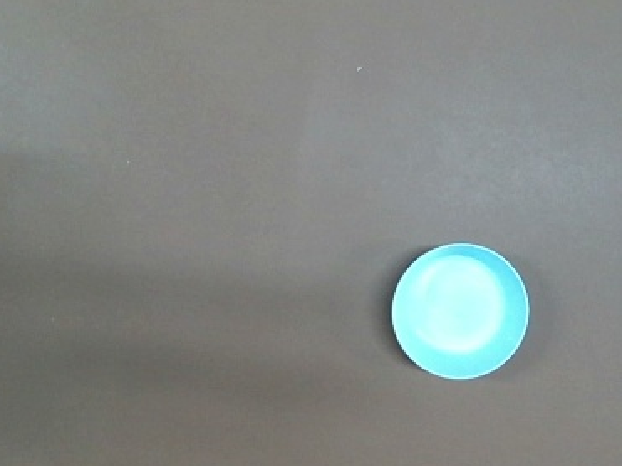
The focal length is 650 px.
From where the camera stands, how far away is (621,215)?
0.577 meters

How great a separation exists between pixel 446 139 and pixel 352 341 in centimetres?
20.7

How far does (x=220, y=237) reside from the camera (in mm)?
624

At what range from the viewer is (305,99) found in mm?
609

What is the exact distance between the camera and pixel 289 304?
24.35 inches

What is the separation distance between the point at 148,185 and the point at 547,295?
1.272ft

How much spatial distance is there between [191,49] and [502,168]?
11.92 inches

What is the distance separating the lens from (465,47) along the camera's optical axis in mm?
590

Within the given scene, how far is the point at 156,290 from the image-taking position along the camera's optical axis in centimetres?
63.4

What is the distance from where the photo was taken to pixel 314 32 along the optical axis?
606 mm

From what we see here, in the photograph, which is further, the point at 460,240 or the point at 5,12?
the point at 5,12

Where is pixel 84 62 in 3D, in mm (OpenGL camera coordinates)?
(-204, 154, -633)

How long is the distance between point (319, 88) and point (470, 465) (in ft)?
1.265

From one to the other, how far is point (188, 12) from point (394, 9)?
0.186m

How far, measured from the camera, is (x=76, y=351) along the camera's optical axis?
0.646 m

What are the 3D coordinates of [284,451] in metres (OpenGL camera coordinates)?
(-0.026, -0.214, -0.624)

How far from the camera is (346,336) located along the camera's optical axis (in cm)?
61.3

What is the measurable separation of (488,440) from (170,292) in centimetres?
33.7

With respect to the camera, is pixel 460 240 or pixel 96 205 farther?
pixel 96 205

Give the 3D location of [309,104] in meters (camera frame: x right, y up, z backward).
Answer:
(0.000, 0.116, -0.609)

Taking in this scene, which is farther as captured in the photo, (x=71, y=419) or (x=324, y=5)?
(x=71, y=419)
